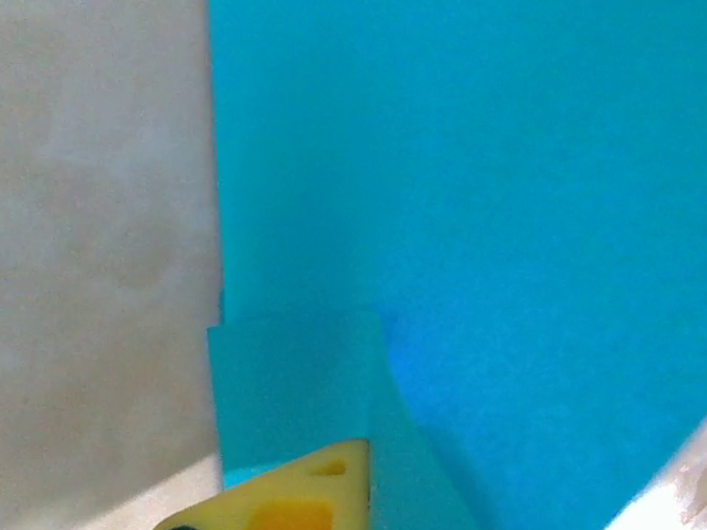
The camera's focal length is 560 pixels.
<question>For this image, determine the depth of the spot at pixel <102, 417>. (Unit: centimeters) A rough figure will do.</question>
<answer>9 centimeters</answer>
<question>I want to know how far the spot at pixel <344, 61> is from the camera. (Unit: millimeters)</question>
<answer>100 millimeters</answer>
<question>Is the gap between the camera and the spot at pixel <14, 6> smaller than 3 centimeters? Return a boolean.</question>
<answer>false</answer>
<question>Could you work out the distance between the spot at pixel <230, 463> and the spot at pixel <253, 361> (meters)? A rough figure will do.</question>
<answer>0.02 meters</answer>
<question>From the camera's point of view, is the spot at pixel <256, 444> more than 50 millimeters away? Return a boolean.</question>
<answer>true</answer>
